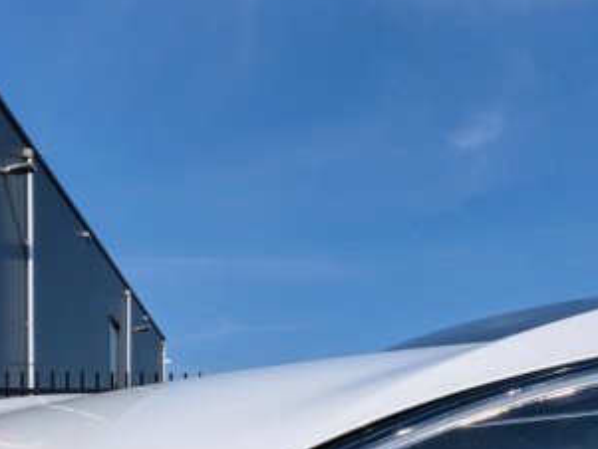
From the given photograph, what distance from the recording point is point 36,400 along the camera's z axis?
199 centimetres

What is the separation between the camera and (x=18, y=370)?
17.5 m

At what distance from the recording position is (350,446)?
44.8 inches

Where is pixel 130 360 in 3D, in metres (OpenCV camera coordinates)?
(-5.70, 4.62, 31.71)

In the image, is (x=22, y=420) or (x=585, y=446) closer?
(x=585, y=446)

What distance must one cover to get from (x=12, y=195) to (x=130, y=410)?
17.1 metres

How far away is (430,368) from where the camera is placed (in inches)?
49.1

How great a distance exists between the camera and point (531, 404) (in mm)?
1168

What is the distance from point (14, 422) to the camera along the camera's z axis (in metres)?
1.52

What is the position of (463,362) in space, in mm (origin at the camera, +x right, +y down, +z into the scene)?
(223, 187, 1240)

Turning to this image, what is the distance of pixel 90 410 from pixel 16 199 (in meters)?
17.2

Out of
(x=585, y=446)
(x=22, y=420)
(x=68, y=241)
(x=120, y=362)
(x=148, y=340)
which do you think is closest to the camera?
(x=585, y=446)

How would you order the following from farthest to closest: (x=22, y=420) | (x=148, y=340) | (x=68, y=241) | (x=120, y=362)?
1. (x=148, y=340)
2. (x=120, y=362)
3. (x=68, y=241)
4. (x=22, y=420)

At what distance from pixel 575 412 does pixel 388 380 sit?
250 mm

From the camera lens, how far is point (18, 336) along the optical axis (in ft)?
57.8

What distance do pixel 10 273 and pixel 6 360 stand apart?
1.58 m

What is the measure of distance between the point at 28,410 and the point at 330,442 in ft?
2.46

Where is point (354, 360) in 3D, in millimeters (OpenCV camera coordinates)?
(92, 225, 1525)

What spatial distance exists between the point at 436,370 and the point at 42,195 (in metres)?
19.6

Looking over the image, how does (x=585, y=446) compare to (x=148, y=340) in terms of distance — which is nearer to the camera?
(x=585, y=446)

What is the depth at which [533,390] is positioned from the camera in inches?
46.6

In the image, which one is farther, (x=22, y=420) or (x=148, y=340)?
(x=148, y=340)

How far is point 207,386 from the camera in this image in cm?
152
